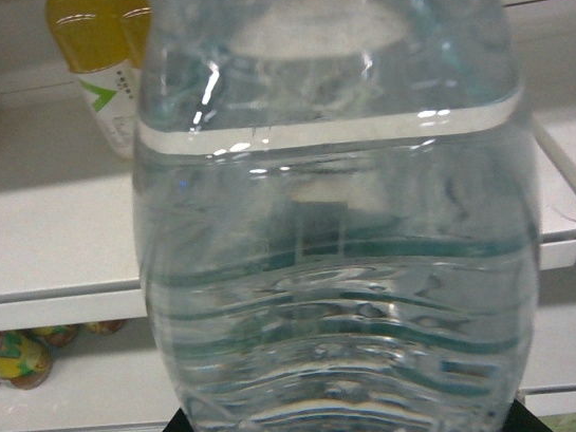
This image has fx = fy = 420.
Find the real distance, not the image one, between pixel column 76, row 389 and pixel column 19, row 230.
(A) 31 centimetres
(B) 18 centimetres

(A)

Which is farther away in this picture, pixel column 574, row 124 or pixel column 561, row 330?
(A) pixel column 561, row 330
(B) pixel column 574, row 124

(A)

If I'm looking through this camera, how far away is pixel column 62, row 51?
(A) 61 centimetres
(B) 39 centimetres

(B)

